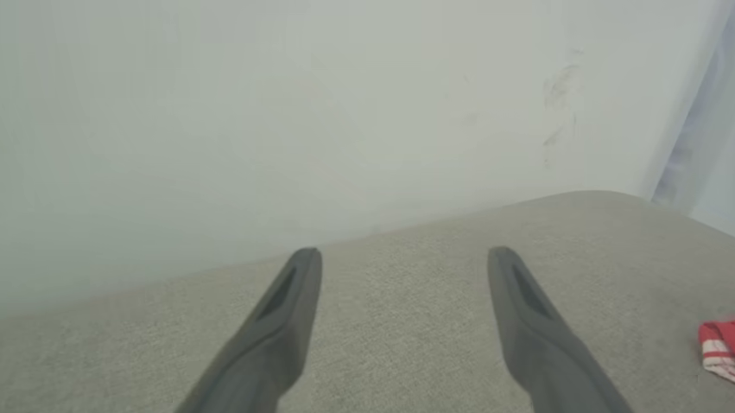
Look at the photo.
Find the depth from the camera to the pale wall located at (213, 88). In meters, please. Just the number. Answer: 0.429
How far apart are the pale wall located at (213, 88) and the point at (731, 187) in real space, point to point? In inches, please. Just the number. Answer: 42.0
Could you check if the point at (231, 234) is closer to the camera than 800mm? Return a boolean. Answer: True
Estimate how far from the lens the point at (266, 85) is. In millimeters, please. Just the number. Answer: 452
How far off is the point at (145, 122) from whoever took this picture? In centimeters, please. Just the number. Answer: 41.1
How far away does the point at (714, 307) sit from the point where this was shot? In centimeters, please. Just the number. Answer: 30.0
